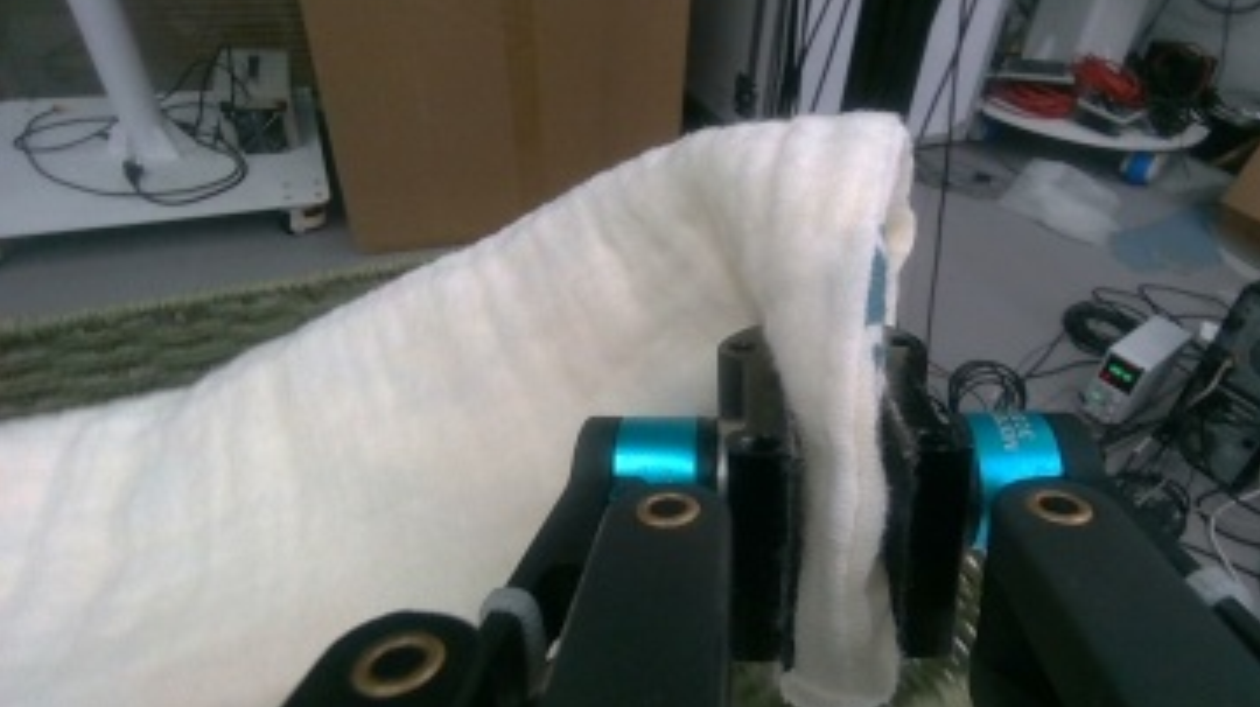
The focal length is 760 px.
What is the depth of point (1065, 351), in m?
1.702
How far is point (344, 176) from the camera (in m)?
1.507
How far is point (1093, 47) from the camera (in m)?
2.588
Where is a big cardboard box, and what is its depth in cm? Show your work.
Location: (498, 50)
Edges: (323, 98), (680, 98)
Size in the image = 680 − 323 = 357 px
True size ≈ 72.5 cm
Distance from the camera = focal length × true size ÷ size in the image = 760 × 72.5 ÷ 357 = 154.3 cm
